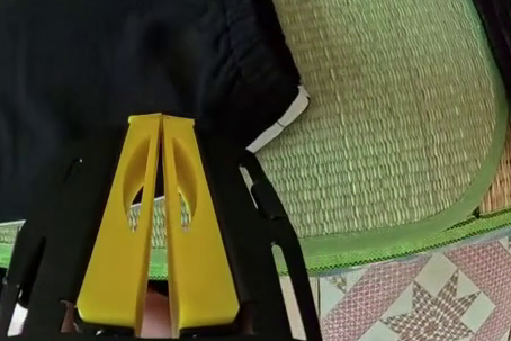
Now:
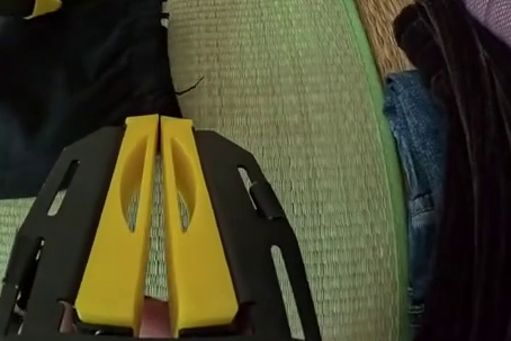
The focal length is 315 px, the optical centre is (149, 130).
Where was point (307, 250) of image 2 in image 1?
out of view
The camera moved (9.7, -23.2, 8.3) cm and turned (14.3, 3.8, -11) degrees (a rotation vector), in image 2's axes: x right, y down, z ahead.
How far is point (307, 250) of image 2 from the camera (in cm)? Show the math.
In image 1: out of view, so can't triangulate
Depth by eye ≈ 18.9 cm
